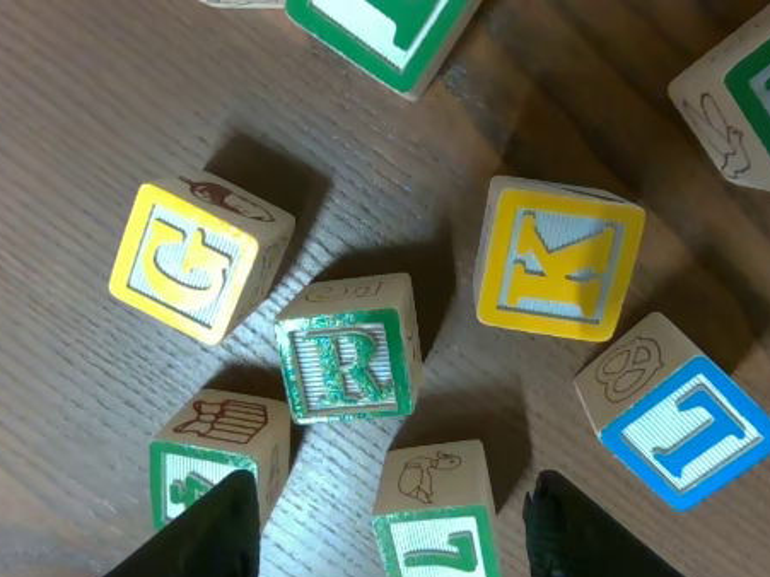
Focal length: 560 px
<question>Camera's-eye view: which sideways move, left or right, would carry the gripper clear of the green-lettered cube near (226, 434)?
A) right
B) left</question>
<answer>A) right</answer>
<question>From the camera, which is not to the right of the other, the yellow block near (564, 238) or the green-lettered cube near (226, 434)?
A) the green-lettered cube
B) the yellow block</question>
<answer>A) the green-lettered cube</answer>
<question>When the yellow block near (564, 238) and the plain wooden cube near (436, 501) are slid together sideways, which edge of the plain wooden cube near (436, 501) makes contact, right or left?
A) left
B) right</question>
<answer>B) right</answer>
